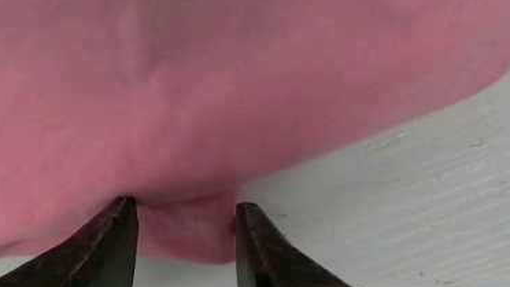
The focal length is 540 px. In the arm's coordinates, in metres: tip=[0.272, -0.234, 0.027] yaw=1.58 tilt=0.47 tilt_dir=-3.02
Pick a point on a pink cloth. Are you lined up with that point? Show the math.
Pink cloth: pixel (41, 18)
Going straight down, the gripper lands at: (185, 205)
Error right in the picture ≈ -0.032 m
Error up in the picture ≈ 0.054 m
Picture right, in the arm's axes = (cos(yaw), sin(yaw)) = (cos(1.58), sin(1.58)) = (-0.009, 1.000)
Picture up, in the arm's axes = (-sin(yaw), cos(yaw)) = (-1.000, -0.009)
Move = error right · picture right + error up · picture up = -0.032 · (-0.009, 1.000) + 0.054 · (-1.000, -0.009) = (-0.054, -0.032) m
New position = tip + move = (0.272, -0.234) + (-0.054, -0.032) = (0.218, -0.266) m
Distance to move = √((-0.054)² + (-0.032)²) = 0.063 m
Lined up (within 0.02 m)? 0.063 ≥ 0.02, so no
